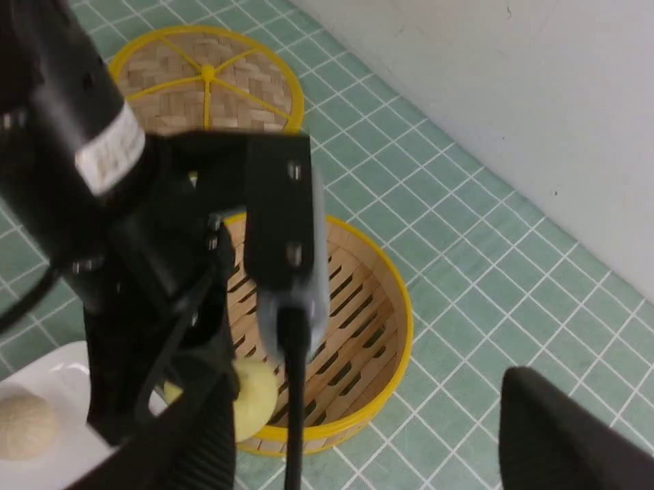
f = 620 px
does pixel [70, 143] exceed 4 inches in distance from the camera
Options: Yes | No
Yes

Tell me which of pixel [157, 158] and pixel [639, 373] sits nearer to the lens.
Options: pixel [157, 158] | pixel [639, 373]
pixel [157, 158]

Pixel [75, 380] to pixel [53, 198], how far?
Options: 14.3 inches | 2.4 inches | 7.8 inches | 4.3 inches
14.3 inches

